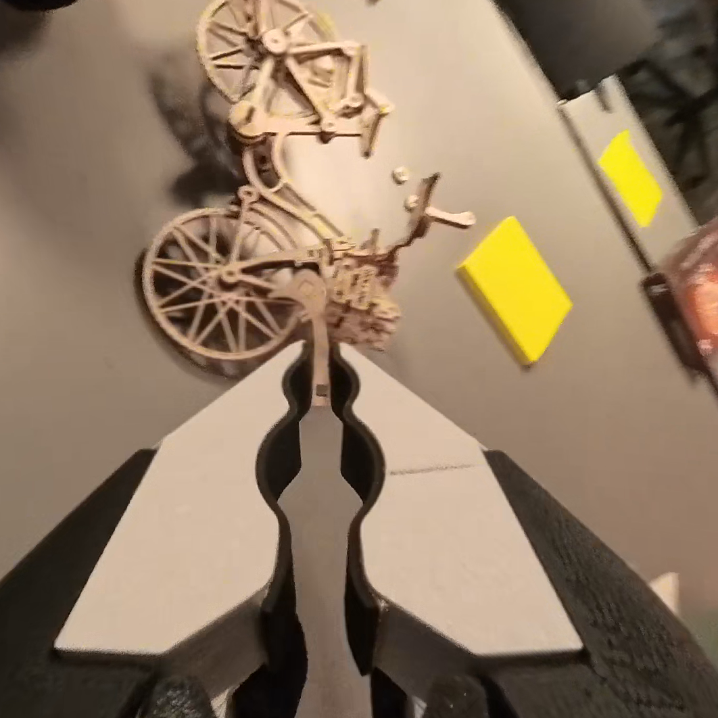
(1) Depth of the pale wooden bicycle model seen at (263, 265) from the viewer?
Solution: roughly 23.5cm
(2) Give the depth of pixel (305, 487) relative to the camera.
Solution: roughly 23.1cm
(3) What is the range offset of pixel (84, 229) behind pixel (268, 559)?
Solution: roughly 13.5cm
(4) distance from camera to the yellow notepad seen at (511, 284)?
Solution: roughly 36.9cm
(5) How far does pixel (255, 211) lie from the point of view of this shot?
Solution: roughly 24.3cm
